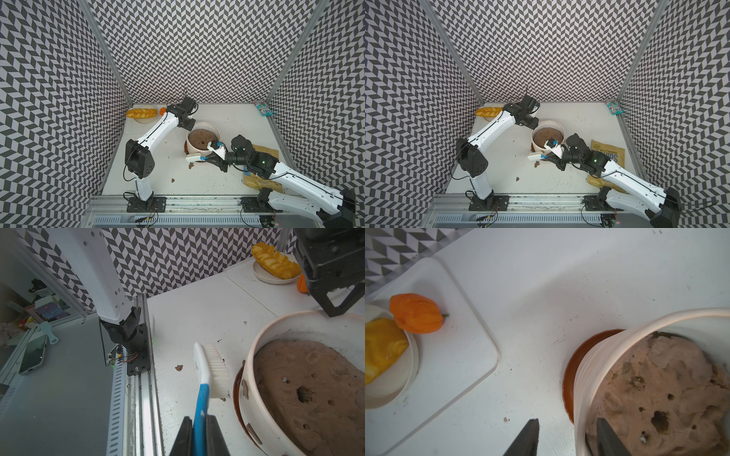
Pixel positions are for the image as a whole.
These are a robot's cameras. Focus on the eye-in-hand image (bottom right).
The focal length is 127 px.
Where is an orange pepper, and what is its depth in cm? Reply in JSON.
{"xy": [416, 313], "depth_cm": 21.3}
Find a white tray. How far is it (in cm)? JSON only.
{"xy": [453, 346], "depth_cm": 27.0}
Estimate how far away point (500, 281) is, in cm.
27.0
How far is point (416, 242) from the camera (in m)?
0.279
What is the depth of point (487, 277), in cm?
27.4
